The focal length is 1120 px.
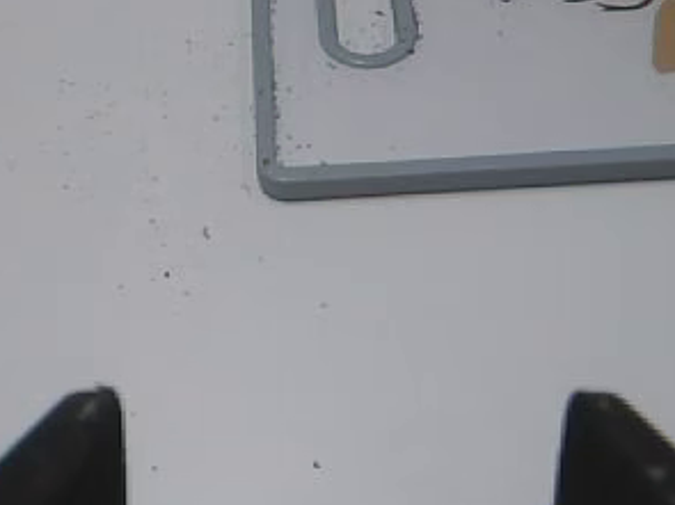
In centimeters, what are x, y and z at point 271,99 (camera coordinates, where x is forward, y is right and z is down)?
(44.5, -2.7, -6.1)

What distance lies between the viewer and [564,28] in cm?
46.1

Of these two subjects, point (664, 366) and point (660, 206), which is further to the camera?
point (660, 206)

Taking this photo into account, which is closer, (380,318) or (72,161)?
(380,318)

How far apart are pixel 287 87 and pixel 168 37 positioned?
0.062 metres

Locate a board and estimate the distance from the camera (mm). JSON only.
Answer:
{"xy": [497, 85], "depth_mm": 445}

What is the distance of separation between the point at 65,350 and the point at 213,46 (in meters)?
0.151

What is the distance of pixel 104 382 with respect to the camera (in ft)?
1.240

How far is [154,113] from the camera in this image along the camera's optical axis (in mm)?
447

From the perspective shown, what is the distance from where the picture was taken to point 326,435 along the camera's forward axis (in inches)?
14.33

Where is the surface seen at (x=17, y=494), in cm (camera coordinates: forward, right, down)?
(9.5, -2.7, 2.0)

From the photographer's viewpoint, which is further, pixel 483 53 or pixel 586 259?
pixel 483 53

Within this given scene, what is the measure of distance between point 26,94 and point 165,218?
9.1cm

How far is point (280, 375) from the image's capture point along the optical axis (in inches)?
14.83

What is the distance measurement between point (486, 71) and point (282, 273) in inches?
4.83

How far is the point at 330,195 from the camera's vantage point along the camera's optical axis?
1.383 feet

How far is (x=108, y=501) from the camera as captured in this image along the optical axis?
11.2cm

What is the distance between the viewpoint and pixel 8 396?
37.6 centimetres
